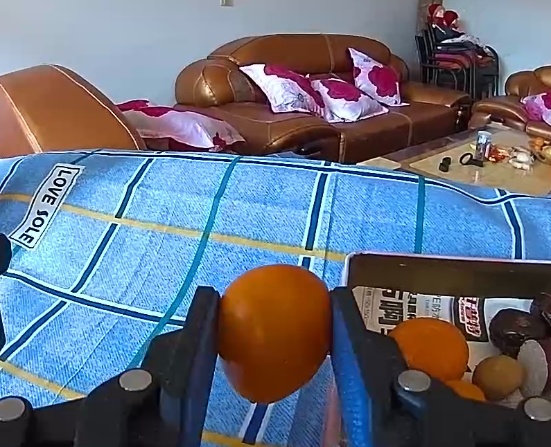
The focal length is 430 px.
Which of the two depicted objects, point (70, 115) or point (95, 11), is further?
point (95, 11)

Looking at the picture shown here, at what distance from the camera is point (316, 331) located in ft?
0.367

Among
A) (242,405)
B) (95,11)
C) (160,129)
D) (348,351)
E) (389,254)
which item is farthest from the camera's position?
(95,11)

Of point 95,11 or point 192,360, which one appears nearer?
point 192,360

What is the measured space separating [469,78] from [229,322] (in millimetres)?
3855

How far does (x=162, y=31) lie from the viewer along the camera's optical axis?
227.8 centimetres

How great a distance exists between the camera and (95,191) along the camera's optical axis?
353mm

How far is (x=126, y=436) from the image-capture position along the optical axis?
0.064 m

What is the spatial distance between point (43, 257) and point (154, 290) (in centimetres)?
10.6

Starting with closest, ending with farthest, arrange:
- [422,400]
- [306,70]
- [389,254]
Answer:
1. [422,400]
2. [389,254]
3. [306,70]

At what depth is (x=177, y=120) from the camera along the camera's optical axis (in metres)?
1.411

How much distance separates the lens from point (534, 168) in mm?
1525

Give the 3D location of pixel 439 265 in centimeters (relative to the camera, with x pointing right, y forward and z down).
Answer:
(10.5, 26.0, 2.8)

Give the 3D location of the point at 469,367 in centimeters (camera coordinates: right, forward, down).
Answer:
(11.5, 22.6, 8.8)

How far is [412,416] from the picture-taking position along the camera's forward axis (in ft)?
0.232

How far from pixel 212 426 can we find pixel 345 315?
12.9 centimetres

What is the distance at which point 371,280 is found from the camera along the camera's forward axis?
27.5cm

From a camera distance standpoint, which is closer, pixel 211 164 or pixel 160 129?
pixel 211 164

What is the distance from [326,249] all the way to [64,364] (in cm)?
19.5

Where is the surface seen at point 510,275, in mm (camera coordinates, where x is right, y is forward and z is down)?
(157, 254, 38)

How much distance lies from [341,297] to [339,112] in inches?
93.09

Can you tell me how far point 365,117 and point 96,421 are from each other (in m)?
2.531

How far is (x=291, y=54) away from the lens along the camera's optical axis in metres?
2.637
